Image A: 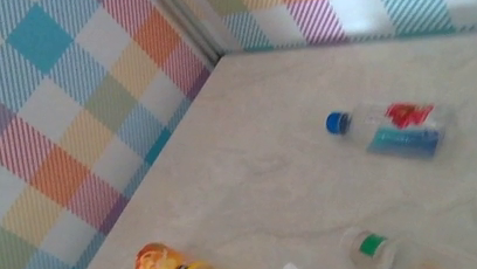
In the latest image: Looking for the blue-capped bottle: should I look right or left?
Right
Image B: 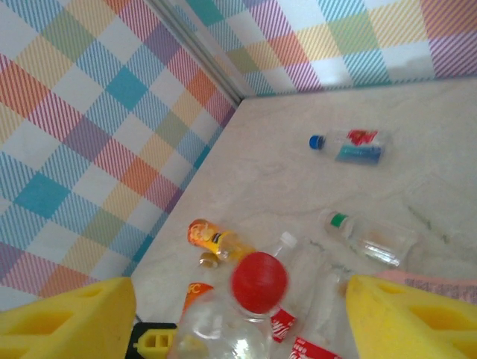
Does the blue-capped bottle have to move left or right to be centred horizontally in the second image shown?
Left
